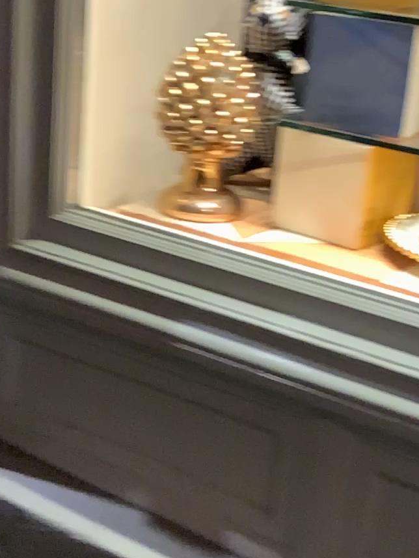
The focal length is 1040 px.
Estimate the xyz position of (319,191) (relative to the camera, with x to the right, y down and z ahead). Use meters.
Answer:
(0.14, -0.11, 1.35)

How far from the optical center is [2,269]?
1.33 meters

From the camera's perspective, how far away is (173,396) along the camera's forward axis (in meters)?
1.24

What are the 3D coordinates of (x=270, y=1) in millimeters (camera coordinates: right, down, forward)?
(87, -397, 1467)

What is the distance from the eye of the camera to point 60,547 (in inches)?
50.1

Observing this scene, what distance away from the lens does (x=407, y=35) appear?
4.15 ft

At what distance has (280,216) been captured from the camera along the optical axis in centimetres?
139

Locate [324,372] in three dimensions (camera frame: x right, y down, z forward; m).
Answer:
(0.12, 0.10, 1.08)

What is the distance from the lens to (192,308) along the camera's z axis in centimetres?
118

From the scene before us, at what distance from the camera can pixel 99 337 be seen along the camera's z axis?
4.16 ft

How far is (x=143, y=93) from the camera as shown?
1.47 m

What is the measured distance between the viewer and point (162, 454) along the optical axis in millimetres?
1270
